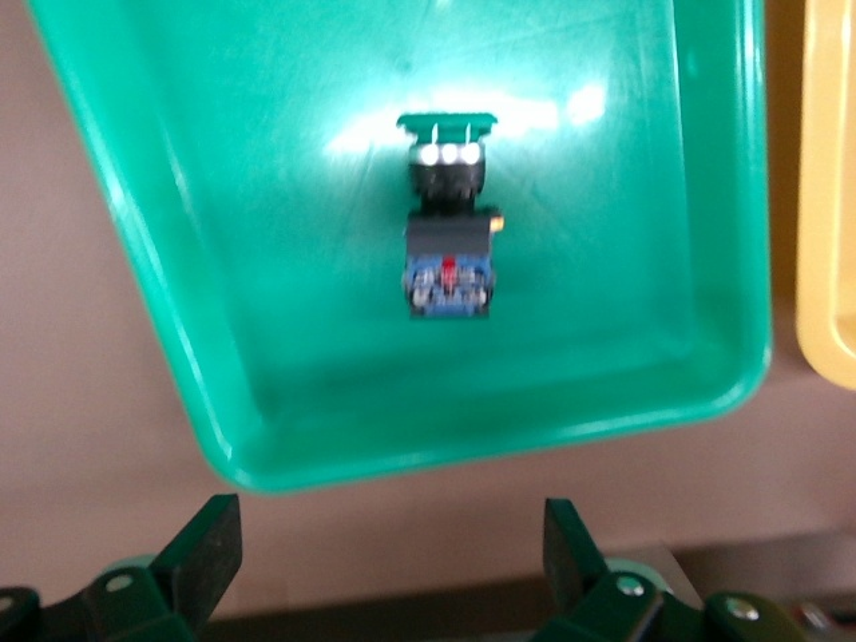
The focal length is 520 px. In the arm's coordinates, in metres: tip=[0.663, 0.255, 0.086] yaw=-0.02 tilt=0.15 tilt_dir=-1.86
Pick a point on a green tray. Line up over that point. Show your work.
Green tray: pixel (165, 333)
Where the gripper would land: (414, 399)
Gap right in the picture ~ -0.103 m
Gap up in the picture ~ 0.040 m
Picture right, in the arm's axes = (cos(yaw), sin(yaw)) = (cos(-0.02), sin(-0.02)) = (1.000, -0.020)
Picture up, in the arm's axes = (-sin(yaw), cos(yaw)) = (0.020, 1.000)
Move = gap right * picture right + gap up * picture up = -0.103 * (1.000, -0.020) + 0.040 * (0.020, 1.000) = (-0.102, 0.042) m
New position = tip + move = (0.663, 0.255) + (-0.102, 0.042) = (0.561, 0.297) m
Length of the move = sqrt((-0.102)**2 + 0.042**2) = 0.110 m
Lined up before the move (within 0.02 m)? 0.110 >= 0.02, so no
